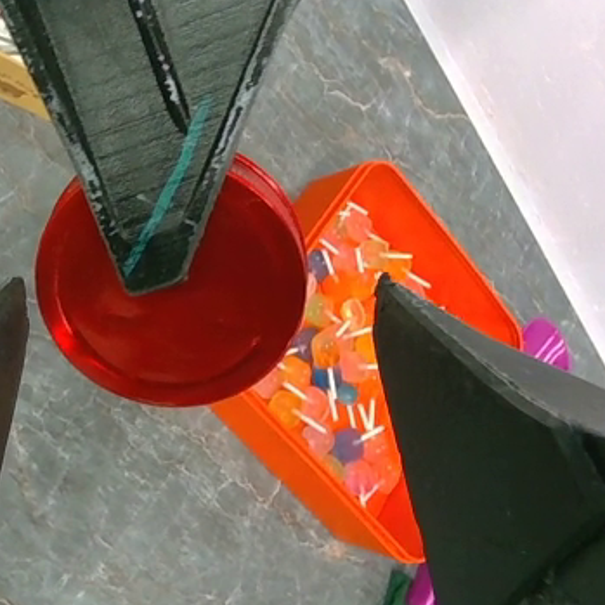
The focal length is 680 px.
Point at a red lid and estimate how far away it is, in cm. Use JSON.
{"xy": [195, 342], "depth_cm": 15.5}
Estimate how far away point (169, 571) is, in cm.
37.1
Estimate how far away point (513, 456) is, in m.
0.082
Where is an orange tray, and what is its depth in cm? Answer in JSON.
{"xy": [437, 253], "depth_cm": 47.6}
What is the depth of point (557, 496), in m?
0.072
